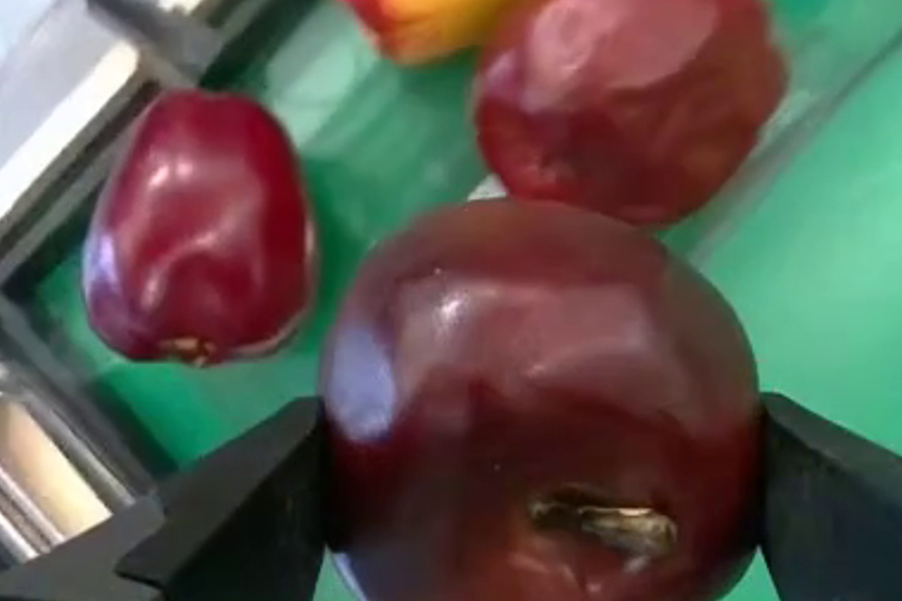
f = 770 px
The dark apple at (537, 440) within 3.5cm of the fingers' ends?
Answer: yes
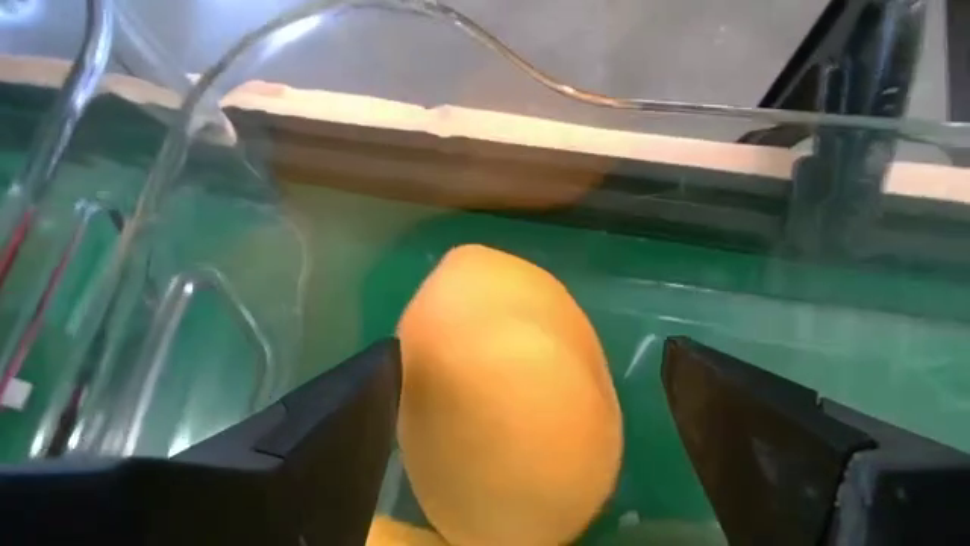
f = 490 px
The lemon at (508, 396) within 2.6cm of the fingers' ends?
Answer: yes
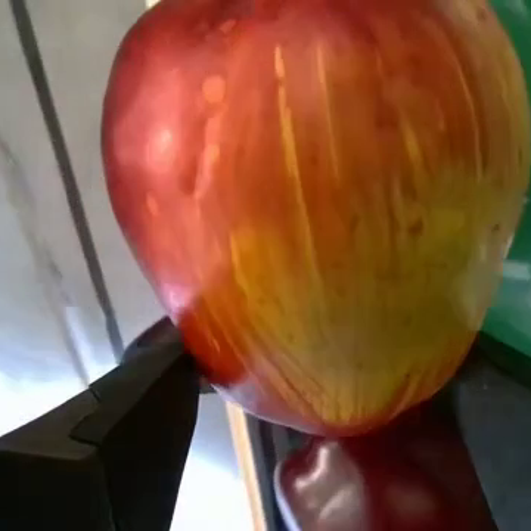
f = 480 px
The red-orange apple at (316, 208) within 9cm of the fingers' ends?
Answer: yes
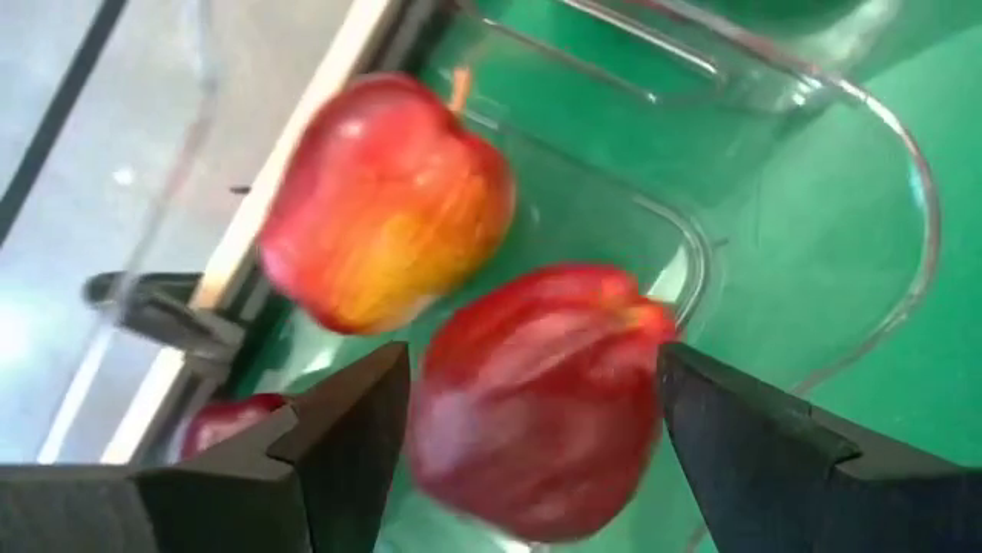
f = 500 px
The red-orange apple at (385, 201) within 3cm of the fingers' ends?
Answer: no
